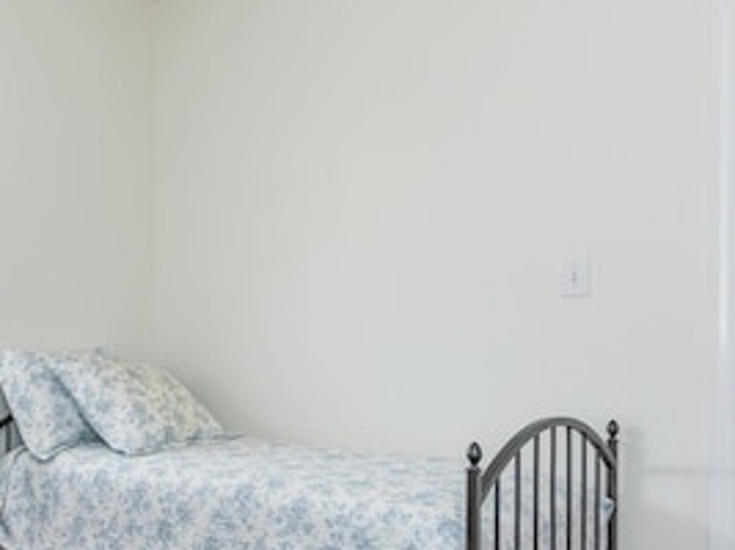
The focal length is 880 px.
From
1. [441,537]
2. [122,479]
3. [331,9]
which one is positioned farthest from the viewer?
[331,9]

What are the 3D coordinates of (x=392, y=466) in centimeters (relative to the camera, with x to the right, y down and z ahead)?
(8, 61, 274)

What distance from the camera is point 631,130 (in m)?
2.72

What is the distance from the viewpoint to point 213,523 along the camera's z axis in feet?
8.05

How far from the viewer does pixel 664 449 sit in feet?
8.37

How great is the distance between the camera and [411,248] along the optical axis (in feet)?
10.4

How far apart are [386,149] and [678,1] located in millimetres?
1075

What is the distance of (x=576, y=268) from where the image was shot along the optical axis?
9.08ft

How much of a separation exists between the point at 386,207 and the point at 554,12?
85 centimetres

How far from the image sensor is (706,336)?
251 centimetres

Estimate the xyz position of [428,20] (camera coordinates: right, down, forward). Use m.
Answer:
(0.20, -0.87, 3.23)

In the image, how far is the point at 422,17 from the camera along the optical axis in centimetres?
325

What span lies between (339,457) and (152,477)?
2.07 feet

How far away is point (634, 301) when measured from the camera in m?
2.65

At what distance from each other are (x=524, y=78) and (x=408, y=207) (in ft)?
1.91

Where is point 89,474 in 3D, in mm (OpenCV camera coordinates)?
(-924, 664, 2810)

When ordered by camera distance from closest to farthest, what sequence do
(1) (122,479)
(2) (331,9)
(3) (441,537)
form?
(3) (441,537) → (1) (122,479) → (2) (331,9)

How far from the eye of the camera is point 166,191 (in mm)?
4048

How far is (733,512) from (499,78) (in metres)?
1.54

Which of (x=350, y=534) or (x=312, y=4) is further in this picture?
(x=312, y=4)

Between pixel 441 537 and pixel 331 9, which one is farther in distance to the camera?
pixel 331 9

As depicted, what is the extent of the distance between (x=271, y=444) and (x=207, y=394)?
2.06 ft

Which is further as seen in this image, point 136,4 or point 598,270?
point 136,4
